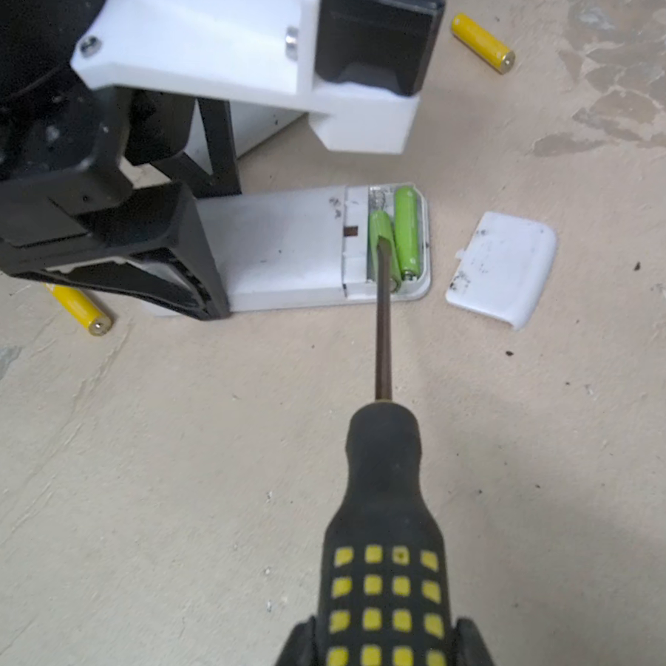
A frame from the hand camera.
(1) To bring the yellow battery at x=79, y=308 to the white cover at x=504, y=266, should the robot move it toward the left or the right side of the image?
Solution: right
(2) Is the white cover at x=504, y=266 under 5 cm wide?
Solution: yes
